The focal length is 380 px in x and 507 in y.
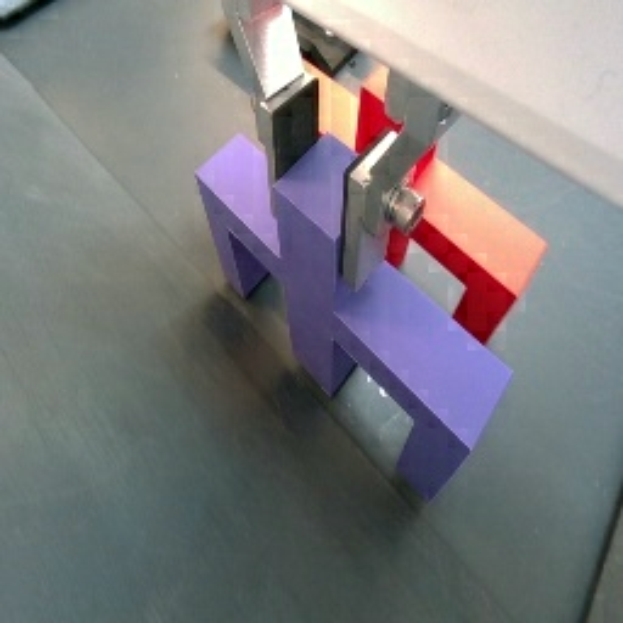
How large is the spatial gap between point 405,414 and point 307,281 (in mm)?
93

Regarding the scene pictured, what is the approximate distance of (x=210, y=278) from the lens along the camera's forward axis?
9.92 inches

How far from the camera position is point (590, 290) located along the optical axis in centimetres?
24.4

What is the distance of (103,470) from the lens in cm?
18.9

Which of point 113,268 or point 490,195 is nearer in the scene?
point 113,268

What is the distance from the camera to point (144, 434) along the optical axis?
0.200 meters

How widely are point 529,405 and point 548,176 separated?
143 millimetres

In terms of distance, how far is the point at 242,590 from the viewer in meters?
0.182

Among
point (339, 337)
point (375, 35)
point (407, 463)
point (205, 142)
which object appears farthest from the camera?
point (205, 142)

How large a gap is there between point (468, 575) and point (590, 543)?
0.211 feet

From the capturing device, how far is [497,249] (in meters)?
0.174

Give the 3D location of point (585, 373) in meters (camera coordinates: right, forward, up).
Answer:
(0.167, 0.223, -0.028)

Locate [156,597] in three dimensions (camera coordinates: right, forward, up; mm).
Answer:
(-69, 175, -100)

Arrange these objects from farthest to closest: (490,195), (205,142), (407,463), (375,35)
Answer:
(205,142) → (490,195) → (407,463) → (375,35)

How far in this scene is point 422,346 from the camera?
0.152 meters

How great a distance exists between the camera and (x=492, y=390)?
0.143 meters

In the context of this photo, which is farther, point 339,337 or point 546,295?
point 546,295

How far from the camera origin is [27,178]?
0.257m

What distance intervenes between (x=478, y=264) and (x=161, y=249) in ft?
0.605

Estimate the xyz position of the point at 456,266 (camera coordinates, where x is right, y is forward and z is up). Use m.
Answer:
(0.073, 0.182, 0.016)

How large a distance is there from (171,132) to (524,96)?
0.965 ft

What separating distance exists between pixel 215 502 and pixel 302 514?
1.79 inches
